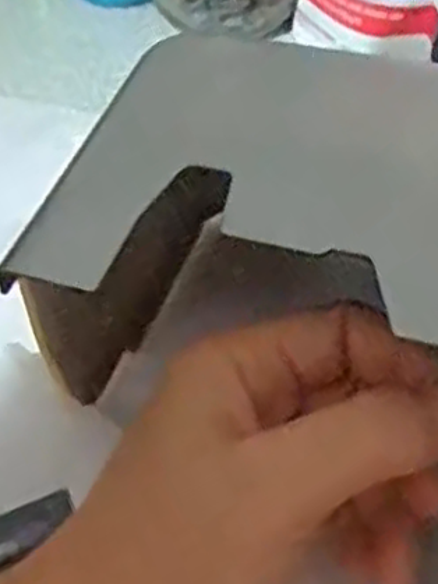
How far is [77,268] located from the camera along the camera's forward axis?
0.234 m

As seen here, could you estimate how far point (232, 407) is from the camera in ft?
0.779

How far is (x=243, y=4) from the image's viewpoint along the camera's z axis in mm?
435

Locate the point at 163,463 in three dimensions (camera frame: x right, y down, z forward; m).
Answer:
(-0.013, 0.041, 0.231)

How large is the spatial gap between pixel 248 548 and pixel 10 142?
237 millimetres

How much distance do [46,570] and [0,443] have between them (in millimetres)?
81

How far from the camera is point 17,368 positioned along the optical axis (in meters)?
0.309

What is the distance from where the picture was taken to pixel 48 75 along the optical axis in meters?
0.443

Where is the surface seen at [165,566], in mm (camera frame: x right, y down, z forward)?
(-13, 63, 226)

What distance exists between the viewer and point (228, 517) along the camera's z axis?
8.87 inches

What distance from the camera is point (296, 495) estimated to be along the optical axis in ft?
0.733

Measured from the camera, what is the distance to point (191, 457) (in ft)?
0.756

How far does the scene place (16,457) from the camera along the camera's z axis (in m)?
0.298

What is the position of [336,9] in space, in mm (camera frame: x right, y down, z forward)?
(55, -132, 416)
